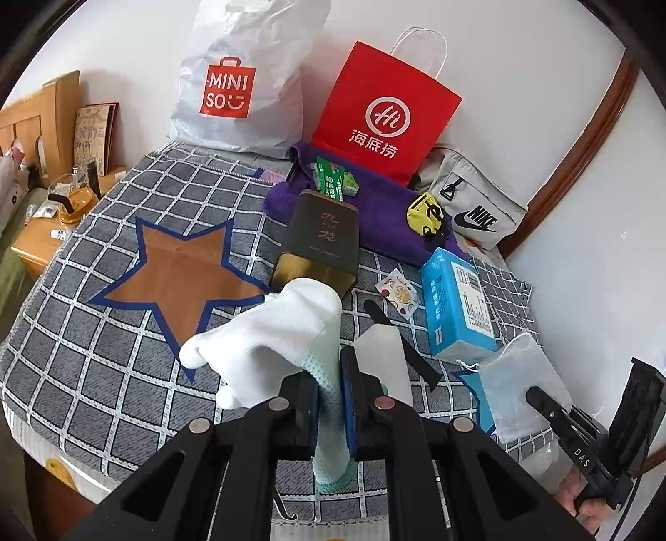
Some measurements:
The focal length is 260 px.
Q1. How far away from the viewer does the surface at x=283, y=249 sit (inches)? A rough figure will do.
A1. 9

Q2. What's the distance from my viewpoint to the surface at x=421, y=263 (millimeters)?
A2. 385

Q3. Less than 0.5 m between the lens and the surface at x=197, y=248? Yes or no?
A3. Yes

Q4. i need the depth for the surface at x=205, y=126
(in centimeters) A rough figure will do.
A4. 33

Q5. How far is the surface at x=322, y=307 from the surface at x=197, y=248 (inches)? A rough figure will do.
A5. 8

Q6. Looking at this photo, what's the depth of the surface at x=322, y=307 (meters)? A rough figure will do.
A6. 0.11

